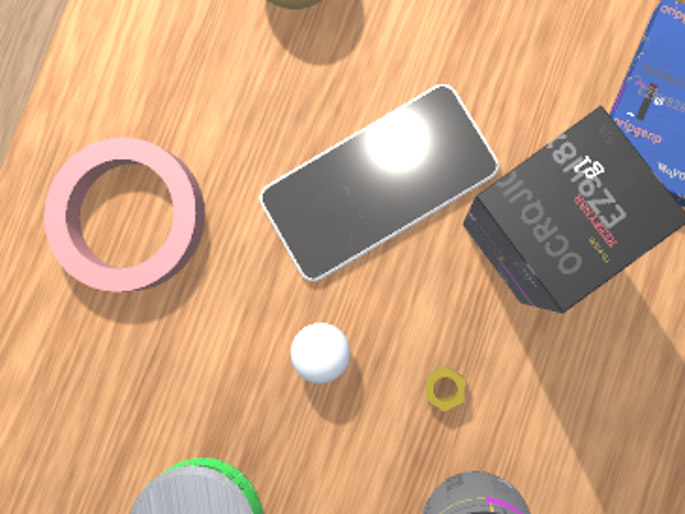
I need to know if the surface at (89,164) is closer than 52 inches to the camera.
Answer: Yep
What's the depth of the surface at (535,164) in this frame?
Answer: 15.4 inches
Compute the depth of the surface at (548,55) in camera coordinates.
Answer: 23.1 inches
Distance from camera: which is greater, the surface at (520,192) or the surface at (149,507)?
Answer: The surface at (149,507)
